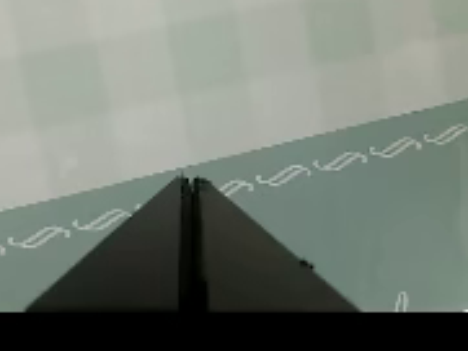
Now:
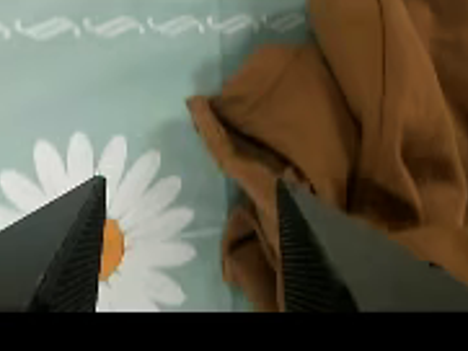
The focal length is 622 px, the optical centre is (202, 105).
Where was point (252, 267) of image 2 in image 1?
out of view
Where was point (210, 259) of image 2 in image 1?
out of view
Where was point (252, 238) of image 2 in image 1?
out of view
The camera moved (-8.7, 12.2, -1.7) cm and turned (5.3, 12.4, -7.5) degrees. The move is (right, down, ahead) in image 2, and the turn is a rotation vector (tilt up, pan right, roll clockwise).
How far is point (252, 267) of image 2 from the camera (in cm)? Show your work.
In image 1: out of view, so can't triangulate
Estimated depth ≈ 35.0 cm
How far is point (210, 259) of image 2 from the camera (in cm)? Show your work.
In image 1: out of view, so can't triangulate
Estimated depth ≈ 35.3 cm
